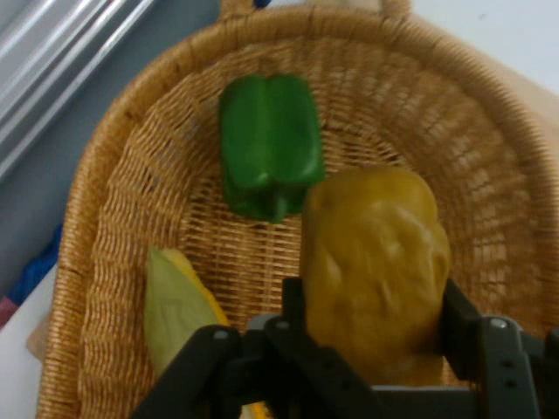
In the comparison between the green bell pepper at column 270, row 144 and the yellow bell pepper at column 376, row 266, the closer to the camera is the yellow bell pepper.
A string stretched from the green bell pepper at column 270, row 144 to the wicker basket at column 130, row 192 would measure 9.3 centimeters.
Out of the spot at pixel column 378, row 345 and the spot at pixel column 85, row 207, the one further from the camera is the spot at pixel column 85, row 207.
Measured in 3D, the distance from the yellow bell pepper at column 376, row 266 to the spot at pixel column 126, row 138 is 22.2 centimeters.
The wicker basket at column 130, row 192 lies at roughly 33.0 centimeters from the camera.
The spot at pixel column 497, row 98 and the spot at pixel column 378, row 345 sit about 21.1 centimeters from each other.
